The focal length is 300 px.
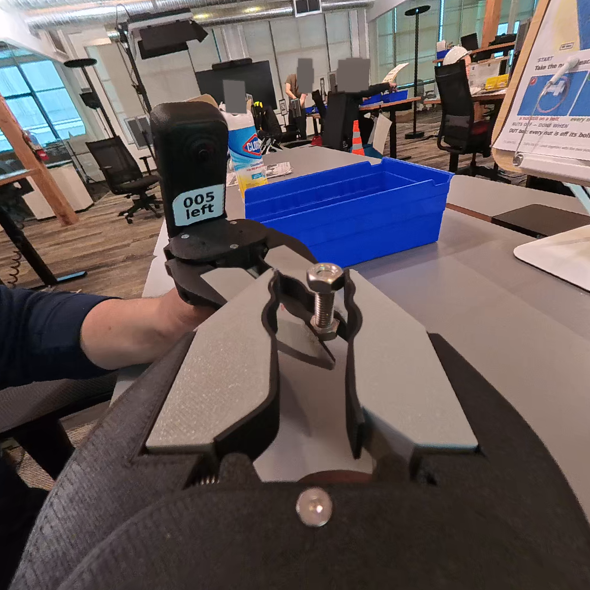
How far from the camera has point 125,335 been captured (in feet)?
1.078

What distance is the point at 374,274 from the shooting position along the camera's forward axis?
0.423 m

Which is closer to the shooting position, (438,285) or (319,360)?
(319,360)

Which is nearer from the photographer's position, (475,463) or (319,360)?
(475,463)

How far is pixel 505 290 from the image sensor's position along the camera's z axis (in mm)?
335

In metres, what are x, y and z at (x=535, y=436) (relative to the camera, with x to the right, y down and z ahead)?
(0.052, 0.030, 0.061)

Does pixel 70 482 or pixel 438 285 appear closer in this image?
pixel 70 482

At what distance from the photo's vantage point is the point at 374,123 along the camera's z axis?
4029mm

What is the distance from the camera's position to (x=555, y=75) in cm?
28.8

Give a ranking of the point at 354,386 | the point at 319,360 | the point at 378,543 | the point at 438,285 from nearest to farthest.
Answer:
1. the point at 378,543
2. the point at 354,386
3. the point at 319,360
4. the point at 438,285

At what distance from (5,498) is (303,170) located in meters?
1.124

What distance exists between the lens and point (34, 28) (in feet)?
15.561

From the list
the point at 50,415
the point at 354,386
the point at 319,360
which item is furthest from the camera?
the point at 50,415

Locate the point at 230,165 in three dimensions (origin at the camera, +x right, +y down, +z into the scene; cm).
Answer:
(-30.5, -62.5, 149.0)

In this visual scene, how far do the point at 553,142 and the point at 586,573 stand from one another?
1.285 feet

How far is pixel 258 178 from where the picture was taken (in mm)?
833

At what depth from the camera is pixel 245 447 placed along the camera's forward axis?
0.228ft

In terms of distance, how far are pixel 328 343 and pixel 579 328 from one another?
239 mm

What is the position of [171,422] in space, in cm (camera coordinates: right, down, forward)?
(-2.7, 2.9, 6.8)

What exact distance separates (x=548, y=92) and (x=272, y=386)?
1.400 ft

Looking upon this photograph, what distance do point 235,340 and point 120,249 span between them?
367.0cm

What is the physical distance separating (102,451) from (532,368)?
304 mm

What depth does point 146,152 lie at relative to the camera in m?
4.647
